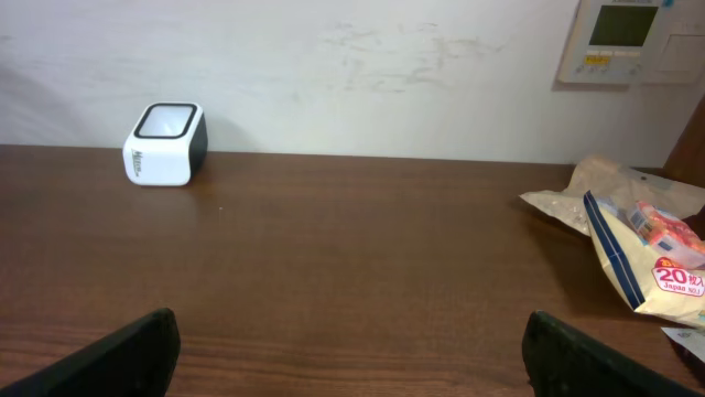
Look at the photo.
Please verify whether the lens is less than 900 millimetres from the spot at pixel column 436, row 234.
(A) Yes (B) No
A

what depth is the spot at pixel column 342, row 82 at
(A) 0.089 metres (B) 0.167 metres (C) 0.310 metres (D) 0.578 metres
D

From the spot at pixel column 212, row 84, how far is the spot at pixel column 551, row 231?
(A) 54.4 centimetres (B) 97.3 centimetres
A

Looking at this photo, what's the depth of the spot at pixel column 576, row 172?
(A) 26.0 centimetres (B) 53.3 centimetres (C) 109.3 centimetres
B

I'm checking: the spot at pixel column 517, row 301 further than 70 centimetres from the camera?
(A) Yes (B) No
B

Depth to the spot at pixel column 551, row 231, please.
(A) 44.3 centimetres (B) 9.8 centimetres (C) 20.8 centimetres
A

